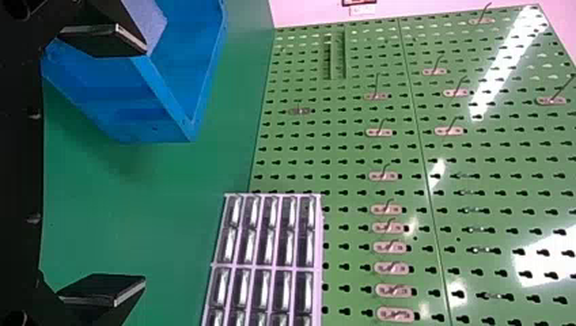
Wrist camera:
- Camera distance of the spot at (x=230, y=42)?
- around 28.8 inches
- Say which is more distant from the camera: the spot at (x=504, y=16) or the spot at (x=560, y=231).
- the spot at (x=504, y=16)
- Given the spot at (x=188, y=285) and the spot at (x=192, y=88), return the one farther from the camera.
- the spot at (x=188, y=285)
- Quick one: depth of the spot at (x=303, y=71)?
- around 42.5 inches
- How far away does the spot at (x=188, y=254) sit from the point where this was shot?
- around 20.6 inches
